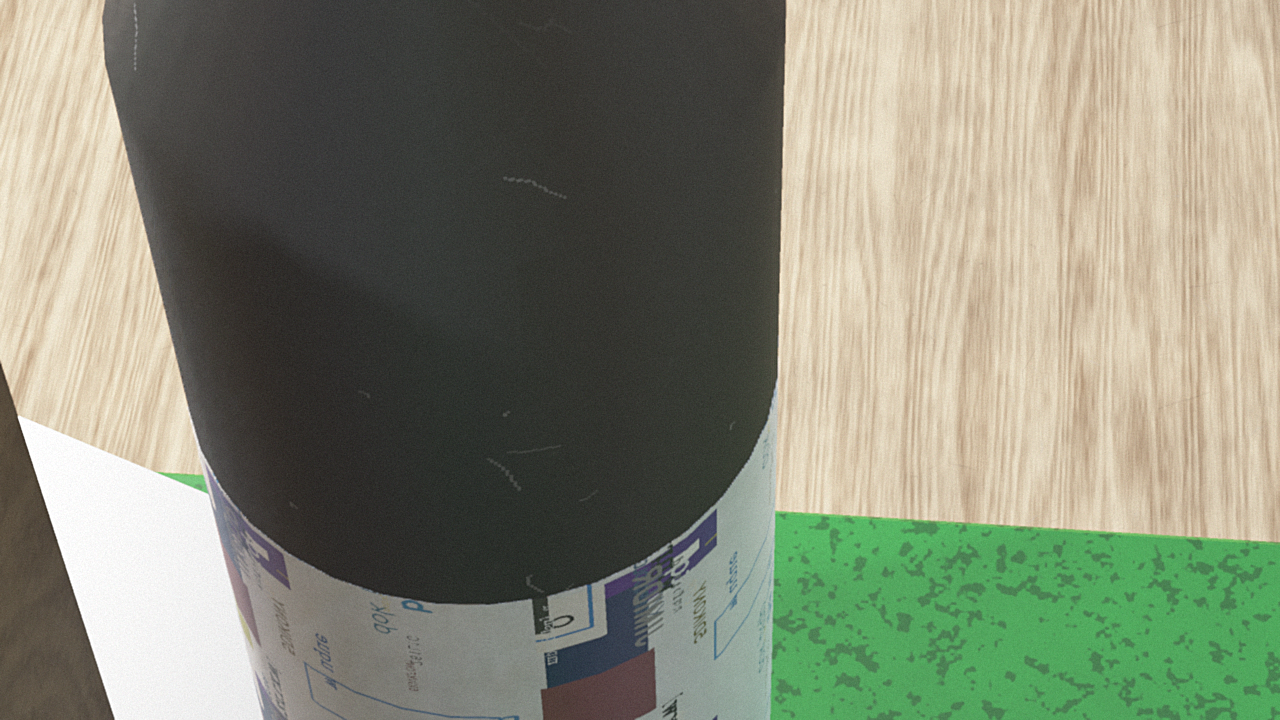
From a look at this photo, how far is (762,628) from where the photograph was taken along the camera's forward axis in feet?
1.672

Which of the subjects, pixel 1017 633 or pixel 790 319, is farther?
pixel 790 319

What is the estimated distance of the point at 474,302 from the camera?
388mm

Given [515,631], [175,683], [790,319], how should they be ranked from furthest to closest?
1. [790,319]
2. [175,683]
3. [515,631]

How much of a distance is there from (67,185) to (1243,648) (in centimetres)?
114.8

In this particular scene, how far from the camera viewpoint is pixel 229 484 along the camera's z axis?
452mm

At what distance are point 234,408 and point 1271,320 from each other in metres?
1.240

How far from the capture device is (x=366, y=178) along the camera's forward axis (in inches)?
14.87

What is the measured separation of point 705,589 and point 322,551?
0.198 feet

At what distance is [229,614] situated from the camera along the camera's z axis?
2.054ft

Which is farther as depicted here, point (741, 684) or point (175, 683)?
point (175, 683)

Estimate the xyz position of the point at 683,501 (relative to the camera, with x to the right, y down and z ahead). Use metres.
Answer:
(0.006, 0.020, 0.445)

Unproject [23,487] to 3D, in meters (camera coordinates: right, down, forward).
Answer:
(-0.078, 0.016, 0.403)

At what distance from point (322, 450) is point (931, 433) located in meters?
1.168

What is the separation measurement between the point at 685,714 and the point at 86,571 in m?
0.182

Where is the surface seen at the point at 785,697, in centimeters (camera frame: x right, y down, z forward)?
(2.8, 6.5, 61.5)

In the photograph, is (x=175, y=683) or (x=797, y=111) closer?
(x=175, y=683)

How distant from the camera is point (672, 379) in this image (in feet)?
1.375

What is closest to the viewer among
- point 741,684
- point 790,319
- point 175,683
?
point 741,684

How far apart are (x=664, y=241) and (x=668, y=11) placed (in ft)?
0.098

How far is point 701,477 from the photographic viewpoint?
17.51 inches

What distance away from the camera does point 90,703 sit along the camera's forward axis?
44.7 centimetres

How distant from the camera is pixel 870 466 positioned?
1563 mm
